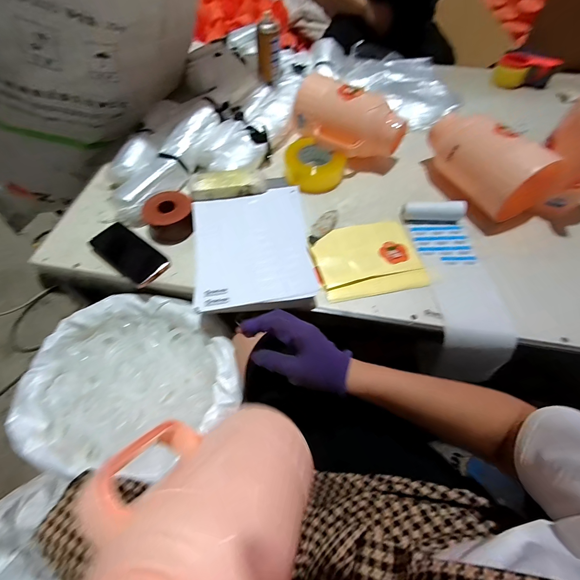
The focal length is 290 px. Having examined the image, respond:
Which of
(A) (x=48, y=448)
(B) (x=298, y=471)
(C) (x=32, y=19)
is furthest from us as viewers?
(C) (x=32, y=19)

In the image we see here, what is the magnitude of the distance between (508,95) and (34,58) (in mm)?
1214

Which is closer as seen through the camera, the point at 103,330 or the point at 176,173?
the point at 103,330

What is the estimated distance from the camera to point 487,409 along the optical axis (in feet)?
1.135

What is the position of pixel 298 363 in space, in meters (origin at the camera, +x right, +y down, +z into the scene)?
(0.010, 0.093, 0.366)

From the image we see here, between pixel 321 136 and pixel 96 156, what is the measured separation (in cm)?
64.1

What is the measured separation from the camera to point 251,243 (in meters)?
0.540

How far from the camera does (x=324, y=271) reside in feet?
1.811

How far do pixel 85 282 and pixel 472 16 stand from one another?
1.639 m

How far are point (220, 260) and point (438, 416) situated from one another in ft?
1.331

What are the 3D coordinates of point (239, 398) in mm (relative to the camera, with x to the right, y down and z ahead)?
(-84, 181, 484)

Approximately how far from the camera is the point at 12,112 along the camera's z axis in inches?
27.26

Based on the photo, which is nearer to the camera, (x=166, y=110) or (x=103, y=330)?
(x=103, y=330)

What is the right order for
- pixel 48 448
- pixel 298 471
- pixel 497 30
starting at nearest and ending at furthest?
pixel 298 471, pixel 48 448, pixel 497 30

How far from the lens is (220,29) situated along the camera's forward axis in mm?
1446

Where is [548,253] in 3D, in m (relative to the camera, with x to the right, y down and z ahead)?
(0.543, -0.076, 0.631)

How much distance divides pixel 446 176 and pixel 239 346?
1.909 feet

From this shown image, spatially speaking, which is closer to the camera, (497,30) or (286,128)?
(286,128)

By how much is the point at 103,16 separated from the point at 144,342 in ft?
2.132

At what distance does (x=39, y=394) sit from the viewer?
50.5 cm

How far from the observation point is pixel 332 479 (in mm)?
408

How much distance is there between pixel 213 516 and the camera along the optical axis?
17.7 centimetres

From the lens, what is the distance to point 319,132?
0.680 meters
